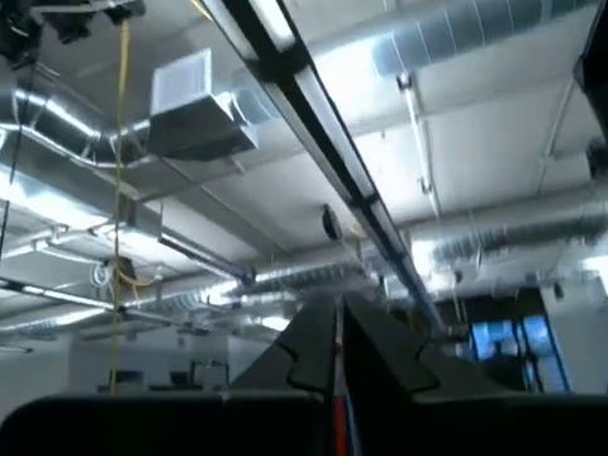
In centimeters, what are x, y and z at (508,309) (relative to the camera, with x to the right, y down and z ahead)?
(203.2, 81.5, 409.4)

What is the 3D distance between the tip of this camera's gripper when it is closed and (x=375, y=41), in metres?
1.57

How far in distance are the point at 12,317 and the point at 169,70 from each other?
9.336 ft

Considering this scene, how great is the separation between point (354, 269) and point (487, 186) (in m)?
1.19

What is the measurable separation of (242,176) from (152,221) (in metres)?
0.72

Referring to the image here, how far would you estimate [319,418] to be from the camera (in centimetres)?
3.6

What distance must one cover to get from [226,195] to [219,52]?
112.6 cm

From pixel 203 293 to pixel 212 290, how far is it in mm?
78

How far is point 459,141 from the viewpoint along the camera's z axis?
2.40m

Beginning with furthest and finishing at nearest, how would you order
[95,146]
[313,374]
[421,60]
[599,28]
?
[95,146], [421,60], [599,28], [313,374]

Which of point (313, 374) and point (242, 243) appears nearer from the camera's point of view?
point (313, 374)

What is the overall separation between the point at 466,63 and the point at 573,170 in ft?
4.63

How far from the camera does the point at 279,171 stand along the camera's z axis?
2509 mm

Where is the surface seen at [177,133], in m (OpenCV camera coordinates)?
(-0.547, -0.408, 1.768)

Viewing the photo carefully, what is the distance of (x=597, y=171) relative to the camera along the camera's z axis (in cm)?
273.3

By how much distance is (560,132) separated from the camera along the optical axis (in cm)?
241.1

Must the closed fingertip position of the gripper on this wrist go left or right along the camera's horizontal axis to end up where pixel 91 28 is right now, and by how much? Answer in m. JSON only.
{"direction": "left", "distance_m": 0.828}

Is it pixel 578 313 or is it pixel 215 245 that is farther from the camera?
pixel 578 313

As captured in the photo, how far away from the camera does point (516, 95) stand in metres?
2.11

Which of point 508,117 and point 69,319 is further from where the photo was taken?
point 69,319

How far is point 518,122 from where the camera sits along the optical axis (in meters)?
2.30

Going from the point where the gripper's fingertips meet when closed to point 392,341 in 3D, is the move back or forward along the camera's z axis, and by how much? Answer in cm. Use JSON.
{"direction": "back", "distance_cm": 3.4}

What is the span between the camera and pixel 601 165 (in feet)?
8.80

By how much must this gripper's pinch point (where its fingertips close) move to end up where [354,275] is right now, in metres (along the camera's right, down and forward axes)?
(0.412, 0.383, 3.369)

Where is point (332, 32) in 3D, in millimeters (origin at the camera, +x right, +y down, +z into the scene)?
(105, -728, 1531)

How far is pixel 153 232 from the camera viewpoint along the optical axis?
2740 millimetres

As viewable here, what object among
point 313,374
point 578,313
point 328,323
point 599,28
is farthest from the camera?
point 578,313
